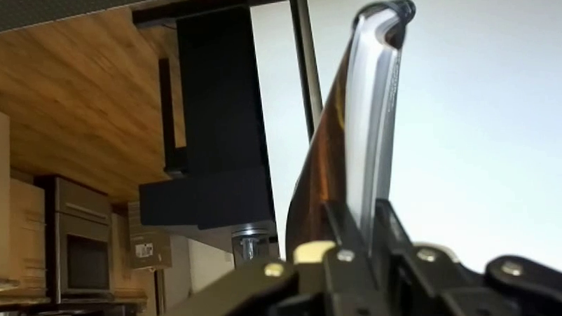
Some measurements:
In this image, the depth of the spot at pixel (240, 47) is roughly 1.7 m.
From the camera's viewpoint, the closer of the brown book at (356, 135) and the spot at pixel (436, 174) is the brown book at (356, 135).
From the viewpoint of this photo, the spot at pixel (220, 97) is 1.7 m away.
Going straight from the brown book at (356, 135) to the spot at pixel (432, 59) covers 1.4 m.
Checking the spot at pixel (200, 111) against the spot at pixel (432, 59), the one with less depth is the spot at pixel (432, 59).
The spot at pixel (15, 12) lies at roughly 1.7 m from the camera.
